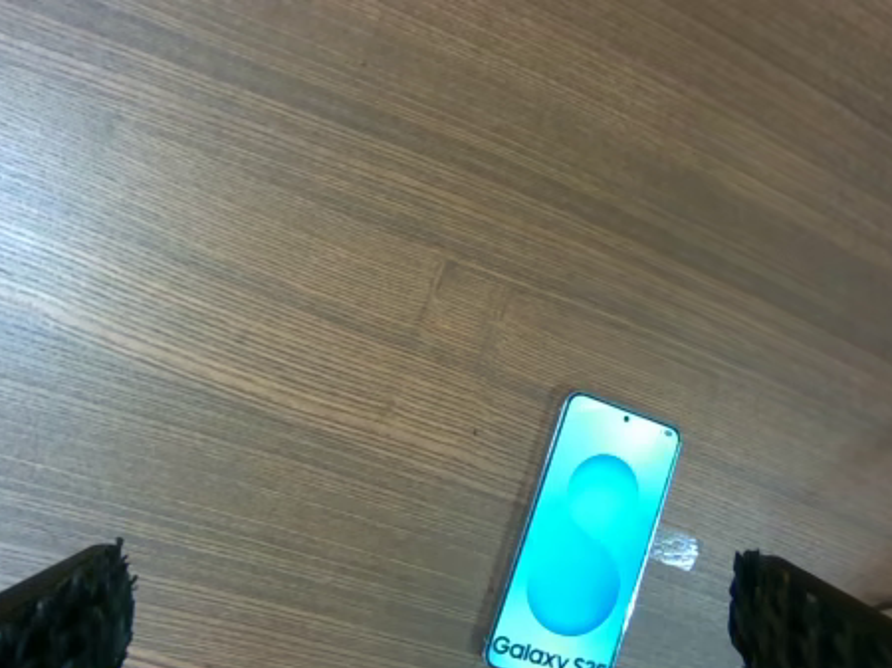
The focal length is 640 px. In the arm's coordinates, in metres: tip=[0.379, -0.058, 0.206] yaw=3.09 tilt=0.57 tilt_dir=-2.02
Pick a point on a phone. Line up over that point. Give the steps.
Phone: at (567, 607)
Where the gripper would land: (331, 457)
Gap right in the image: about 0.120 m
Gap up in the image: about -0.078 m
Image right, in the arm's axes = (cos(yaw), sin(yaw)) = (cos(3.09), sin(3.09)) = (-0.999, 0.052)
Image up, in the arm's axes = (-sin(yaw), cos(yaw)) = (-0.052, -0.999)
Move = gap right * image right + gap up * image up = 0.120 * (-0.999, 0.052) + (-0.078) * (-0.052, -0.999) = (-0.116, 0.084) m
Target = tip + move = (0.379, -0.058) + (-0.116, 0.084) = (0.263, 0.026) m
Length of the move = sqrt((-0.116)^2 + 0.084^2) = 0.143 m
Lined up already (within 0.02 m)? 0.143 >= 0.02, so no
